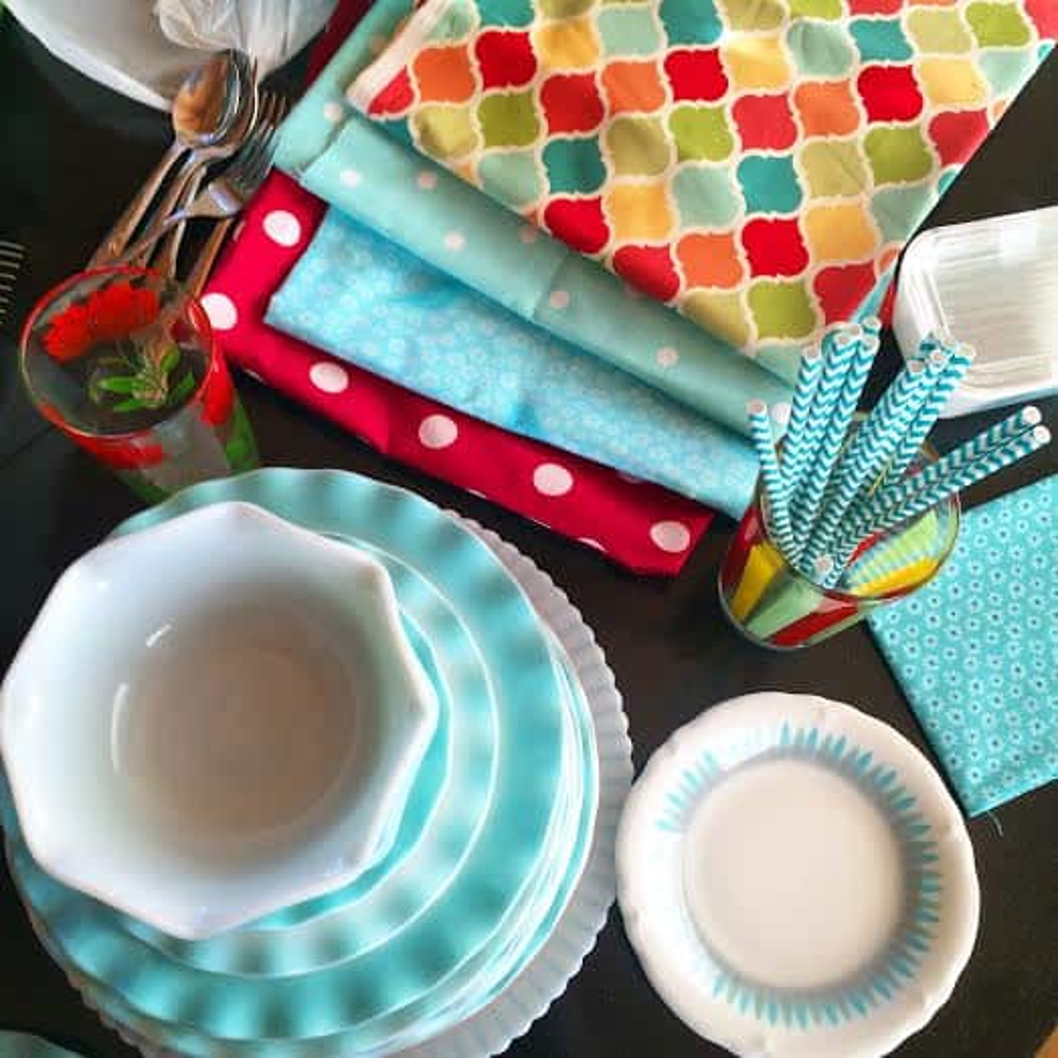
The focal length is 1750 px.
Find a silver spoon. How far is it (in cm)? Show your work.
Location: (201, 164)
Edge pixels: (156, 270), (255, 63)
Apparent size = √((255 - 156)² + (270 - 63)²) = 229 px
Physical size ≈ 10.3 cm
Distance = focal length · physical size / apparent size = 1750 · 10.3 / 229 = 78.7 cm
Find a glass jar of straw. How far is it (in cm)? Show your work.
Location: (842, 603)
Edge pixels: (723, 605), (955, 539)
Apparent size = √((955 - 723)² + (605 - 539)²) = 241 px
Physical size ≈ 9.6 cm
Distance = focal length · physical size / apparent size = 1750 · 9.6 / 241 = 69.7 cm
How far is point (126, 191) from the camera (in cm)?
81.5
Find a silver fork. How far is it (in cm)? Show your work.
Location: (223, 227)
Edge pixels: (191, 292), (280, 96)
Apparent size = √((280 - 191)² + (292 - 96)²) = 215 px
Physical size ≈ 9.6 cm
Distance = focal length · physical size / apparent size = 1750 · 9.6 / 215 = 78.1 cm
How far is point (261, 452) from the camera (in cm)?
77.5
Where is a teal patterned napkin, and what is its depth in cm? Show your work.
Location: (498, 367)
Edge pixels: (292, 270), (749, 484)
Apparent size = √((749 - 292)² + (484 - 270)²) = 505 px
Physical size ≈ 21.9 cm
Distance = focal length · physical size / apparent size = 1750 · 21.9 / 505 = 75.9 cm
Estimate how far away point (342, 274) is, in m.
0.77
